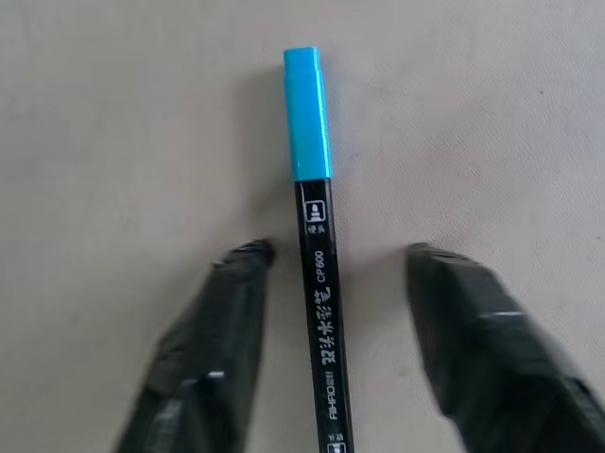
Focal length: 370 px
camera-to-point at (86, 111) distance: 107 mm
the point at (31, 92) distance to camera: 107 mm
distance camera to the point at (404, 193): 102 mm
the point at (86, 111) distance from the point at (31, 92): 17 mm
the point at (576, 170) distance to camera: 100 mm
